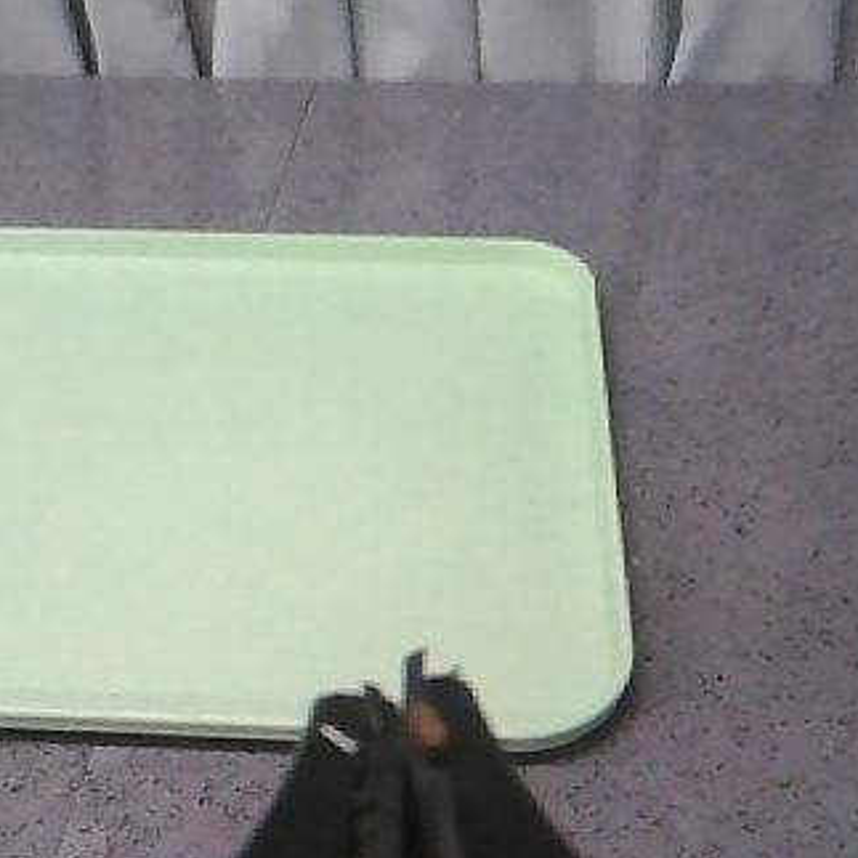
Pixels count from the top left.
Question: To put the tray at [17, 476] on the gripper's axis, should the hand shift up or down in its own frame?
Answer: Shift down.

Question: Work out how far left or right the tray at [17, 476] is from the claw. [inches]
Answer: Maybe 4.9 in left.

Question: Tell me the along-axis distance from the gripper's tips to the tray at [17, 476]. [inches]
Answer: 12.2 in ahead.

